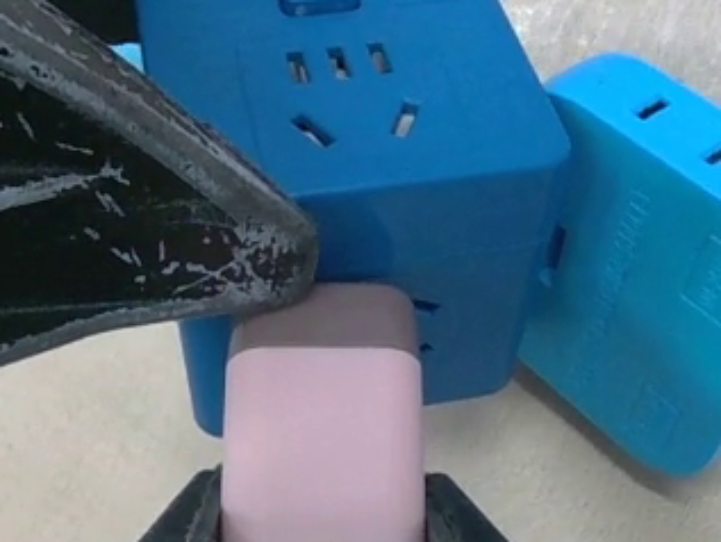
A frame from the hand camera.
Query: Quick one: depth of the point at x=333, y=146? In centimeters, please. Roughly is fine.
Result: approximately 14 cm
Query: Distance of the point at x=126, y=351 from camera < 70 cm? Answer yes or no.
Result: yes
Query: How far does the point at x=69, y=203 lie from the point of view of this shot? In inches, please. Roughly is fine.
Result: approximately 4 in
